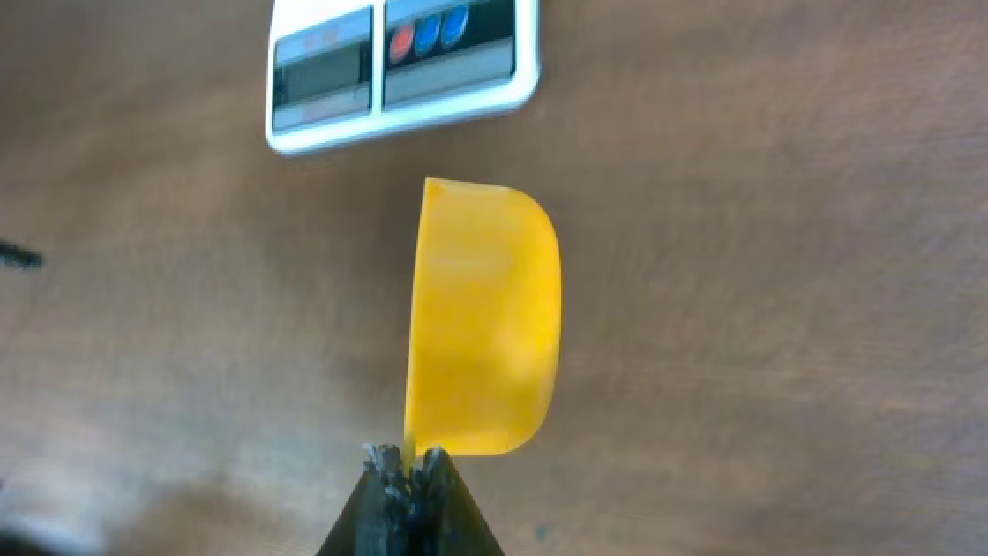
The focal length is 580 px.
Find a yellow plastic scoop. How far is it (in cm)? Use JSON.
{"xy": [484, 345], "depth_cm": 10.2}
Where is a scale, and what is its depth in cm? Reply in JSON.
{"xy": [401, 55], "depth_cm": 26.9}
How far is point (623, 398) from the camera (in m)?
0.202
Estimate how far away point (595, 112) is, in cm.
23.1
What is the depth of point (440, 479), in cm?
7.9
